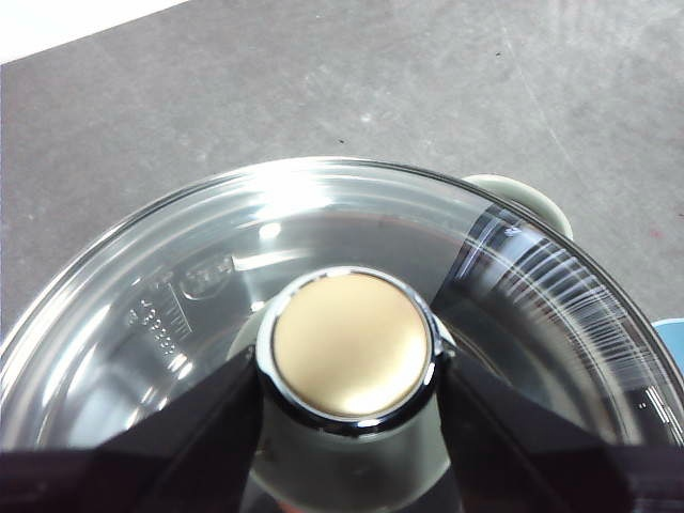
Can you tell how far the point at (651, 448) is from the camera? The depth is 6.7 centimeters.
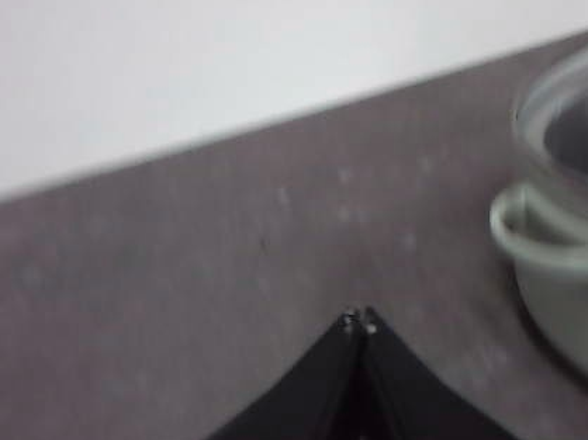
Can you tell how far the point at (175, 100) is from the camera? The depth is 77.1 centimeters.
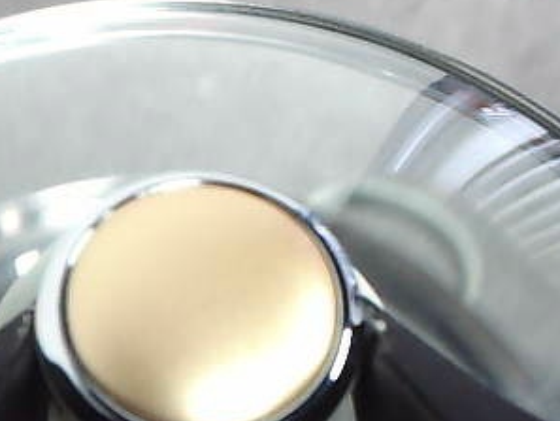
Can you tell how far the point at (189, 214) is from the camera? The depth is 11.7 centimeters.
